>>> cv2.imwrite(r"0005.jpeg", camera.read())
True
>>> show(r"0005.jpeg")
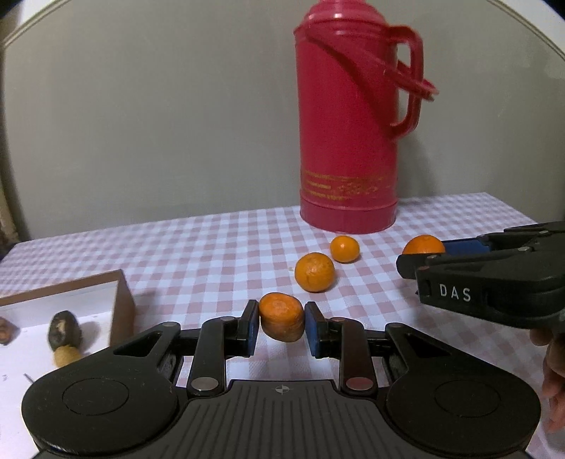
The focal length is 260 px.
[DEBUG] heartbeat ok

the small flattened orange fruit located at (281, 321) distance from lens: 13.6 centimetres
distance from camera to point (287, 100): 40.1 centimetres
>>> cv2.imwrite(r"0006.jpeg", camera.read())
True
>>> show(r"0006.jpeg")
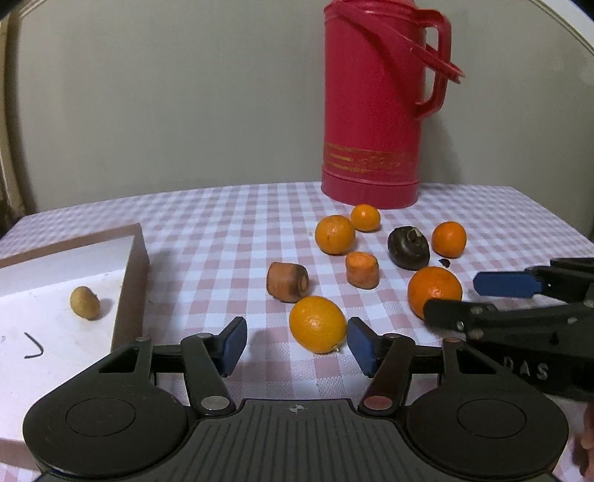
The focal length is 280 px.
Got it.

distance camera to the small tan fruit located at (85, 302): 16.9 centimetres
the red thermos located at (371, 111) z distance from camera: 29.9 centimetres
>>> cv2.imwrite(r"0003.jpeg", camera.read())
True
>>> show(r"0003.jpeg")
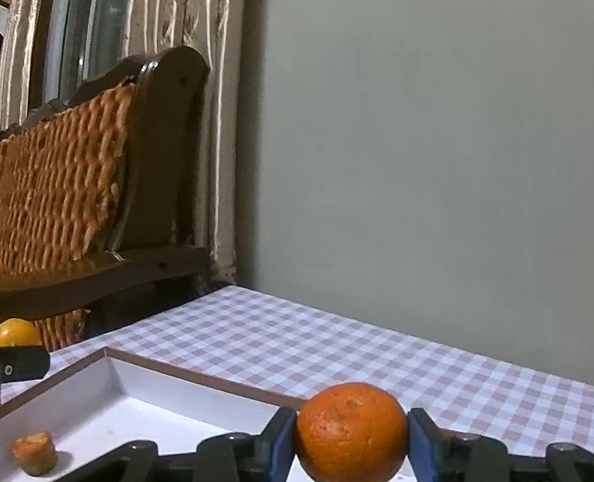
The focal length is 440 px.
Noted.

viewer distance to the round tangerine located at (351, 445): 11.2 centimetres
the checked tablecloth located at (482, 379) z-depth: 40.7 centimetres
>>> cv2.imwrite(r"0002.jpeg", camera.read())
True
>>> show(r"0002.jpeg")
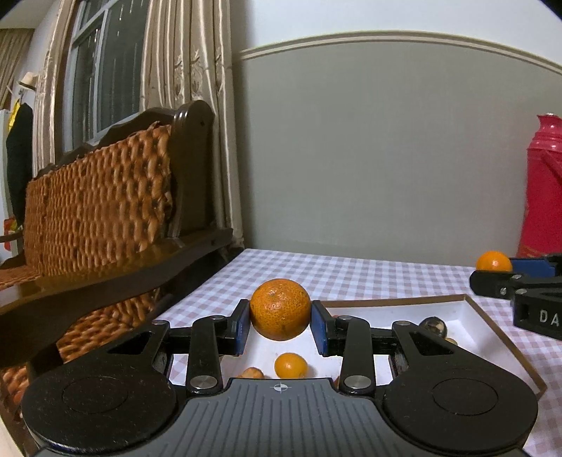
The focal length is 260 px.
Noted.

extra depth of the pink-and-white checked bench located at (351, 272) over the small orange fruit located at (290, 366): 27.3 centimetres
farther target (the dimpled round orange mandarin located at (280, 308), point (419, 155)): point (419, 155)
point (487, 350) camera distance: 23.2 centimetres
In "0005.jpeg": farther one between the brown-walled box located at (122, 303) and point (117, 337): the brown-walled box located at (122, 303)
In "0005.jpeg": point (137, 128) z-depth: 39.1 centimetres
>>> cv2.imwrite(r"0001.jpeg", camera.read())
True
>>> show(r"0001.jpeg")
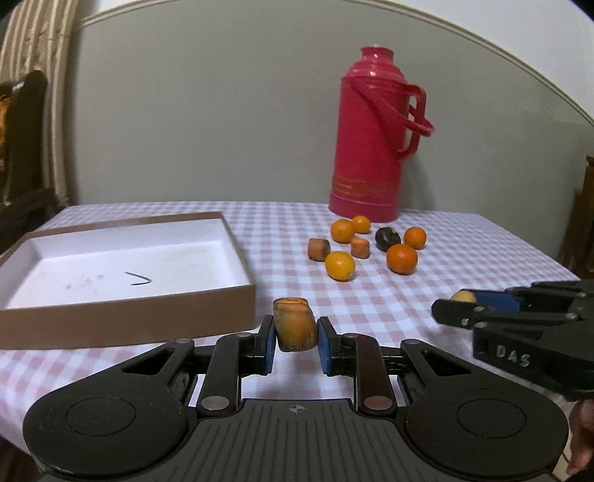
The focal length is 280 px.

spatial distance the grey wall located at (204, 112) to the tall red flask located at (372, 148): 38.2 centimetres
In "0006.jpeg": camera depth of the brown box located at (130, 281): 17.0 centimetres
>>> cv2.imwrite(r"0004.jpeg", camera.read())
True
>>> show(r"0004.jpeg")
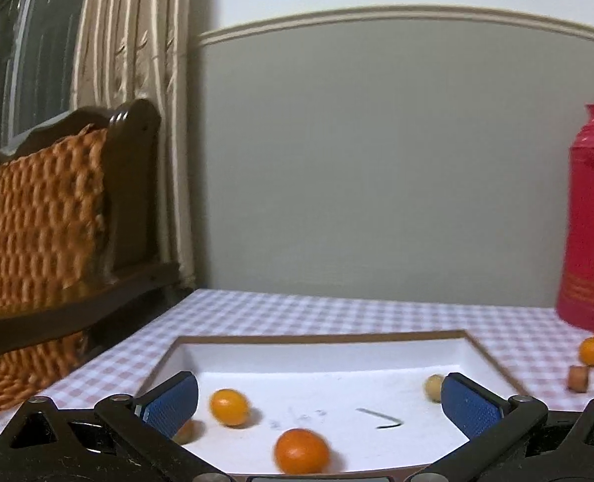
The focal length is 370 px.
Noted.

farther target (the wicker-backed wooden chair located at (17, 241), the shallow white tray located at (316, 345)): the wicker-backed wooden chair
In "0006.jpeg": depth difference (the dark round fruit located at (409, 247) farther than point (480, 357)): 15.6 centimetres
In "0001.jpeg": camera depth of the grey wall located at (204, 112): 55.2 centimetres
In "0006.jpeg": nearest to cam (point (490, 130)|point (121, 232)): point (121, 232)
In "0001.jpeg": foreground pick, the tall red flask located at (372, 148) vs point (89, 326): point (89, 326)
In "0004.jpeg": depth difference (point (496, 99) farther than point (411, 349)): 18.3 centimetres
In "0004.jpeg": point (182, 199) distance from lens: 72.8 centimetres
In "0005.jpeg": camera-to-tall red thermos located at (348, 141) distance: 29.9 centimetres
